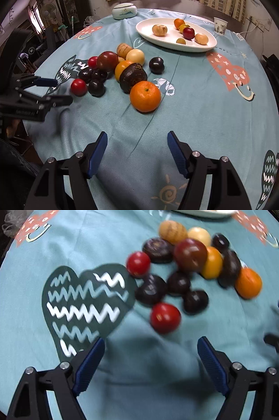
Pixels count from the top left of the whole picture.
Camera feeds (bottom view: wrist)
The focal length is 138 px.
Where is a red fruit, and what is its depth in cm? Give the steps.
Location: (165, 317)
Endpoints: (160, 334), (170, 304)
Size in pixels = sqrt((170 - 160)^2 + (334 - 304)^2) = 32 px
Real size ≈ 3.0 cm
Distance = focal length * real size / size in pixels = 138 * 3.0 / 32 = 12.9 cm
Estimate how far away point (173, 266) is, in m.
0.176
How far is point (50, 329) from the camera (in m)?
0.135
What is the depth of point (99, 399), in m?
0.109
